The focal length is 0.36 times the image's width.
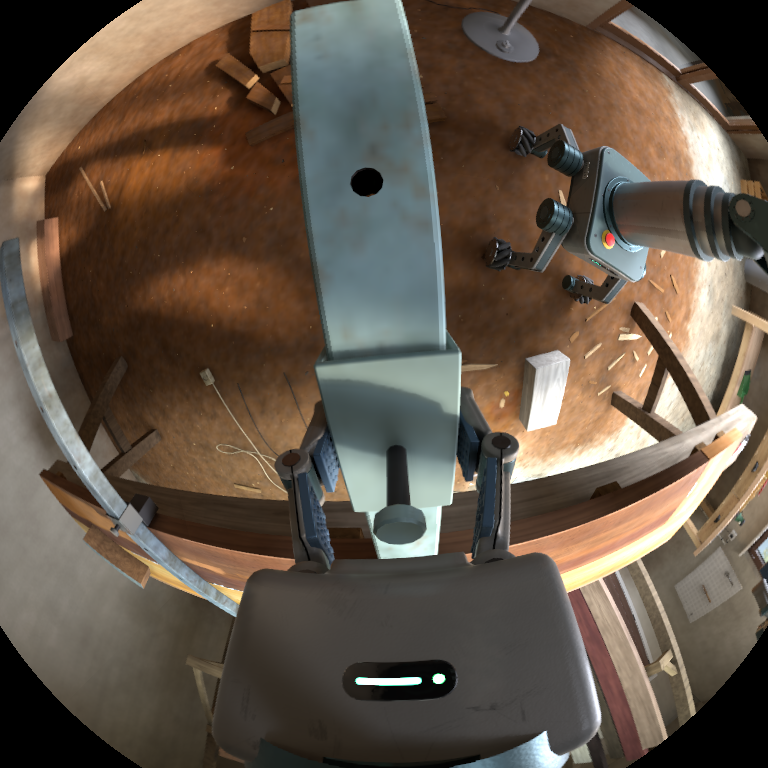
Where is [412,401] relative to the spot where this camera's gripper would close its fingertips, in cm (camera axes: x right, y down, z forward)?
(0.5, -1.4, -2.9)

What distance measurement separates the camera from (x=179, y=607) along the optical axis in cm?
143.3

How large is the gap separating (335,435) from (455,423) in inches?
2.00

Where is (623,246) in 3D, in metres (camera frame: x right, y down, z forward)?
(0.586, -0.336, 0.425)

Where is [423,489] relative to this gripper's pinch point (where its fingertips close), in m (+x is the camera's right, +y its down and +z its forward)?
(0.014, 0.033, -0.005)

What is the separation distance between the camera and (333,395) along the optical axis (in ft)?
0.34

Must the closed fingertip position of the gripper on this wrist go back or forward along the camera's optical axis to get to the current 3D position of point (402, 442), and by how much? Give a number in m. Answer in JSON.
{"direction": "back", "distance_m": 0.020}

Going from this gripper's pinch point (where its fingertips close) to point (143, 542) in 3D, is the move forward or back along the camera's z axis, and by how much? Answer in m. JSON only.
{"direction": "forward", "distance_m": 0.140}

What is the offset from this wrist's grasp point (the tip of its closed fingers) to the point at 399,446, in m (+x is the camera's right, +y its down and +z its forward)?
(0.001, 0.006, -0.020)

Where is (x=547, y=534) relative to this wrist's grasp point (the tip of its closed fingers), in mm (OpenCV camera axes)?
(199, 167, 128)

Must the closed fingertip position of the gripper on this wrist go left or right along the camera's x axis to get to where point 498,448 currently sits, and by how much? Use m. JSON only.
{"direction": "right", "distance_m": 0.036}

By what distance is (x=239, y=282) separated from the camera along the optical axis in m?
0.87

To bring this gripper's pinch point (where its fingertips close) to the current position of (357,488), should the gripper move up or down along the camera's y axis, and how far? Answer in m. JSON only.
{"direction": "down", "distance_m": 0.032}

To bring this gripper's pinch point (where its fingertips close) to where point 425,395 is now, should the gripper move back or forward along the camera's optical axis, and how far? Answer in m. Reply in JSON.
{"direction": "back", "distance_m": 0.031}

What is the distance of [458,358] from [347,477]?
7.6 cm

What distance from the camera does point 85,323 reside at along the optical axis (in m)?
0.89

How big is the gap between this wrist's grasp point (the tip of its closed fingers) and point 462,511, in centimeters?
37.0

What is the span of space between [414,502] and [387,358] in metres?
0.08

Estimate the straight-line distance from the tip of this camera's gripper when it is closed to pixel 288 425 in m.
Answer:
1.14

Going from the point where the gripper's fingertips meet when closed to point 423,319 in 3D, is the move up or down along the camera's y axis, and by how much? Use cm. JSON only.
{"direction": "up", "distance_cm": 4.4}
